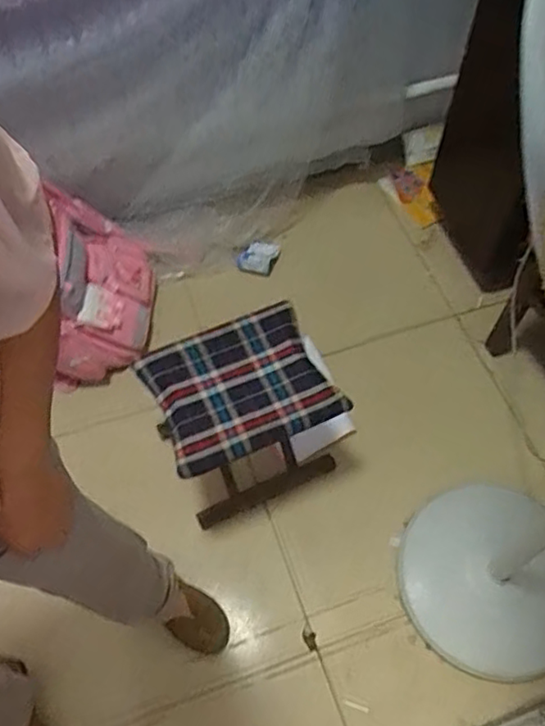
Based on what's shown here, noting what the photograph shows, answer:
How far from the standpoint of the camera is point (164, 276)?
5.215 ft

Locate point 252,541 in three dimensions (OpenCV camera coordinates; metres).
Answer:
(-0.042, 0.368, 1.286)

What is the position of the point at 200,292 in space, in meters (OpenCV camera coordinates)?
(-0.188, -0.184, 1.667)

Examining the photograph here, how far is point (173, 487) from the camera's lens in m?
1.349

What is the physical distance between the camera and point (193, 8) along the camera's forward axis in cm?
116.0

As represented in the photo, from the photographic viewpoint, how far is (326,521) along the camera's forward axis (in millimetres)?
1291

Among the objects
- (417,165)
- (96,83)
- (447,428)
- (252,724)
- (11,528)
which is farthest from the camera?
(417,165)

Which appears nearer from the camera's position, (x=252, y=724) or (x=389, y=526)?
(x=252, y=724)

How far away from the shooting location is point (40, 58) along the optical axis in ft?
3.870

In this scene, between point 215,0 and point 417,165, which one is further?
point 417,165

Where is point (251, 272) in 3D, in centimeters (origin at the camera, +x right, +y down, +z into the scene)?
(-5.4, -23.1, 163.6)

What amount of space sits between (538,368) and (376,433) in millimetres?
427

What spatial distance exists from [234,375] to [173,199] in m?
0.622

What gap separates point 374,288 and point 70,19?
37.68 inches

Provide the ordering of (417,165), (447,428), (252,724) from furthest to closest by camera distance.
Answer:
(417,165) > (447,428) > (252,724)

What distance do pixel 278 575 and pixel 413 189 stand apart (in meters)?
1.090

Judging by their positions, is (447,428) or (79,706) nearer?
(79,706)

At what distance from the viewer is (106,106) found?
4.206 ft

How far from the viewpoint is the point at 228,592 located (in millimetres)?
1237

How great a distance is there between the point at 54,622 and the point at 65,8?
3.641 ft

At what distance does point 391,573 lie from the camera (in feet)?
4.047

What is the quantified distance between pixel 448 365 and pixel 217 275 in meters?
0.634

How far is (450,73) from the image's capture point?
60.33 inches
